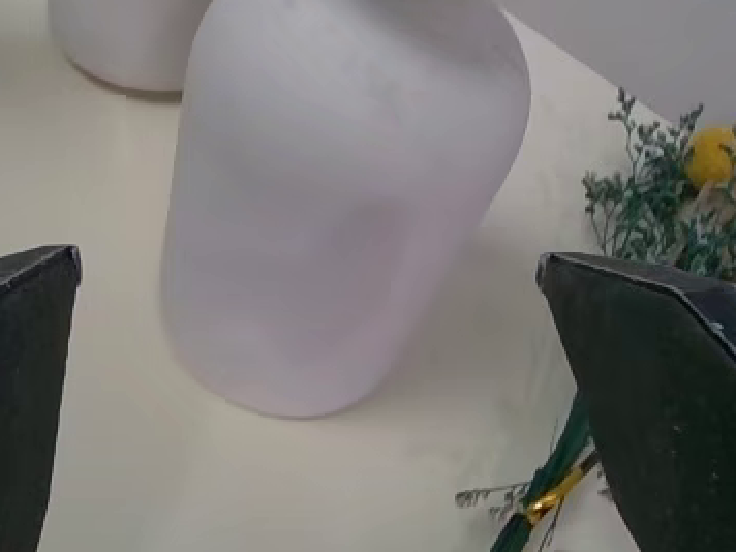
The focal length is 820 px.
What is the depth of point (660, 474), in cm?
7.7
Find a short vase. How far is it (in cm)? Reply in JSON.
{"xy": [342, 135], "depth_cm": 17.2}
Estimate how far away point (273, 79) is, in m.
0.171
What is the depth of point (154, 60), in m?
0.307
